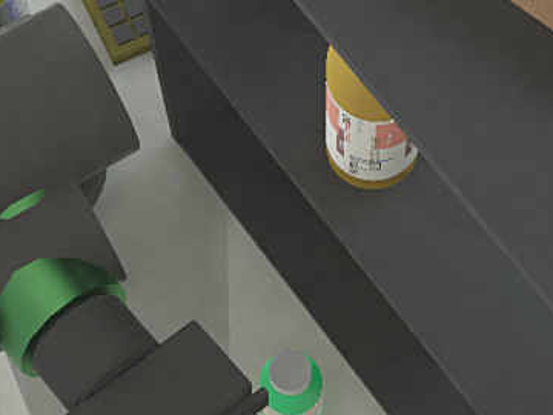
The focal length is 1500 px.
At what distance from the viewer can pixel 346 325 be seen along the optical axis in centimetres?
116.6

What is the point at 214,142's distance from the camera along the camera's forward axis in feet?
4.023

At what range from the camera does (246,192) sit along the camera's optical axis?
1209mm

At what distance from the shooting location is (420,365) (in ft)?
3.779

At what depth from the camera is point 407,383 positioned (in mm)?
1147

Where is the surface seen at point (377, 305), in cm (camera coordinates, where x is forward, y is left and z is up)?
(117.1, -7.9, -7.6)

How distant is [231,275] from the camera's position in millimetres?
1193

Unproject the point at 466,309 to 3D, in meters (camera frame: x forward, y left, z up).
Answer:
(0.911, -0.116, -0.062)

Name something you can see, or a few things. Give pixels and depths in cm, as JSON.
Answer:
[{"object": "bottle", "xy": [292, 391], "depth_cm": 105.4}]

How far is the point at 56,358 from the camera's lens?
878mm

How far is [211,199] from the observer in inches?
48.03
